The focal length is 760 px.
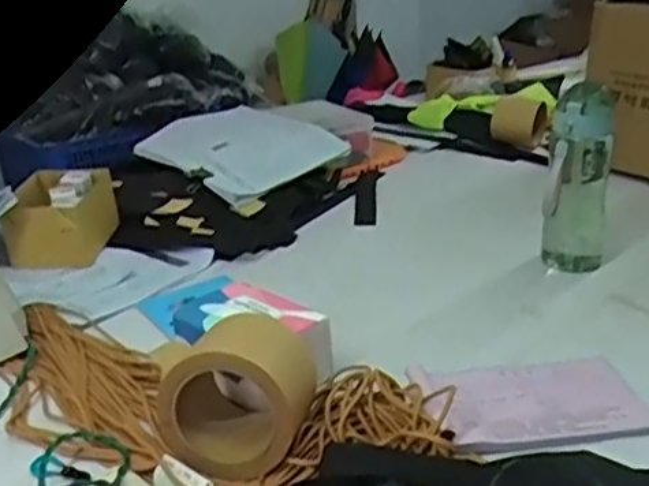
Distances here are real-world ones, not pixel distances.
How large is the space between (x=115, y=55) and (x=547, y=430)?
1893 mm

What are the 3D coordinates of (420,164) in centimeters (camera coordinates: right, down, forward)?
(16.6, -13.6, 131.1)

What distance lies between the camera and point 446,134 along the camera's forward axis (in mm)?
1347

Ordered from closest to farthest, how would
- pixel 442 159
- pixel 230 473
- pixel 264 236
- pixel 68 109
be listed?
pixel 230 473 < pixel 264 236 < pixel 442 159 < pixel 68 109

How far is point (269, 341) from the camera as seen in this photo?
57.0cm

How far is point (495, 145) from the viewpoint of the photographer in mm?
1303

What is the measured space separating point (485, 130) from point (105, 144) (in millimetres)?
1109

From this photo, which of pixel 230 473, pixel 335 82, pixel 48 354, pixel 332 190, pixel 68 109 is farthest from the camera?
pixel 335 82

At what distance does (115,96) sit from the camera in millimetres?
2042

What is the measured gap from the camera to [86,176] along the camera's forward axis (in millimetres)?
990

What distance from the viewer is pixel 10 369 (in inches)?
29.06

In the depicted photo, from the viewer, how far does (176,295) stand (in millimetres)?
887

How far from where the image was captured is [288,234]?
38.45 inches

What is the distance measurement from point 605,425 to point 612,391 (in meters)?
0.05

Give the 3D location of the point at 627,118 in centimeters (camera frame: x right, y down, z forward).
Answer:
(44.3, -18.3, 109.0)

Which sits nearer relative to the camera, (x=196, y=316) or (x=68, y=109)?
(x=196, y=316)

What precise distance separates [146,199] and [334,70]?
1.37 metres

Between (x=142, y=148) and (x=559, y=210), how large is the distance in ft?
2.11

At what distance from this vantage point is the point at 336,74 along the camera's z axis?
93.42 inches

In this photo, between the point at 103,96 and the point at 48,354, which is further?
the point at 103,96

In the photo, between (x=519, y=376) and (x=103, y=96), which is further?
(x=103, y=96)

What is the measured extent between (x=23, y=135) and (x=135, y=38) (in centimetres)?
44.7

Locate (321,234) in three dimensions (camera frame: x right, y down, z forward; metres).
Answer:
(-0.003, -0.012, 1.018)
